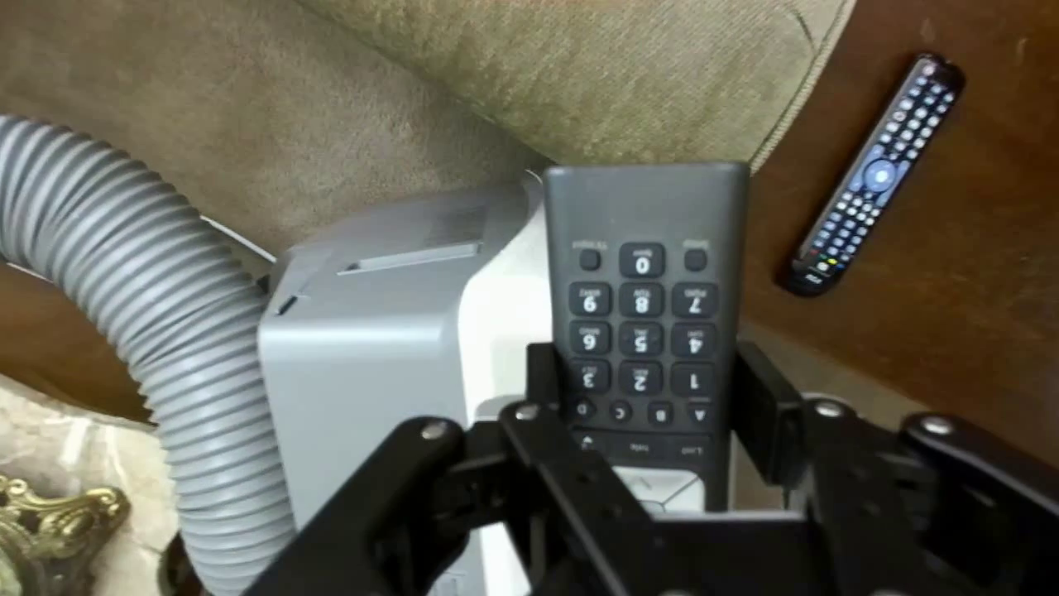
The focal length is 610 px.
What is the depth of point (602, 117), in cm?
40.4
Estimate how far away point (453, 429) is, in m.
0.12
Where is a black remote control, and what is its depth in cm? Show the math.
Location: (640, 331)
Endpoints: (646, 165), (646, 467)
Span in the image = 467 - 165 = 302 px
Real span ~ 7.8 cm
Depth = focal length * real span / span in the image = 610 * 7.8 / 302 = 15.8 cm
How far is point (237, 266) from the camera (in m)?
0.58
